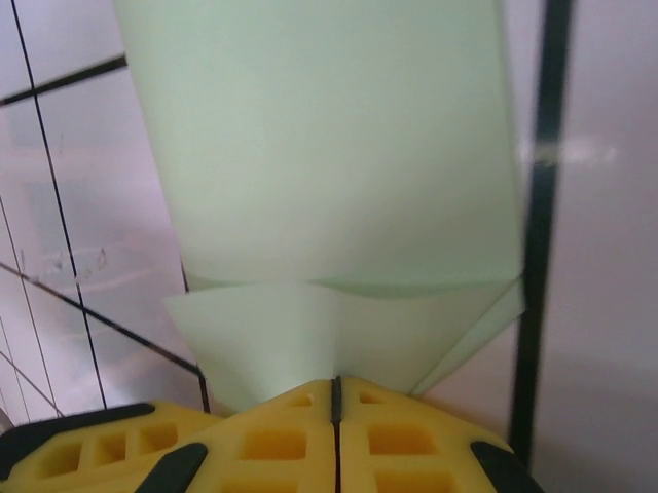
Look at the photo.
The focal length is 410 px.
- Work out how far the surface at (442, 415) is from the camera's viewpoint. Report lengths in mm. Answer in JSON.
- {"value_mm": 71}
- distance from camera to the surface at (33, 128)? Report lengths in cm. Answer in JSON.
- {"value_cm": 18.3}
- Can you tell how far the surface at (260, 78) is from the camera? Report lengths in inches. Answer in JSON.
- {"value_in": 3.5}
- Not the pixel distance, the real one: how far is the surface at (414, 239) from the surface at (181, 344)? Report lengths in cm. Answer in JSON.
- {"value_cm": 10.2}
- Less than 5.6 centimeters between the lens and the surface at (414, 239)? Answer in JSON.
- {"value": false}
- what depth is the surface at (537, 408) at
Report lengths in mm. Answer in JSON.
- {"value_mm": 67}
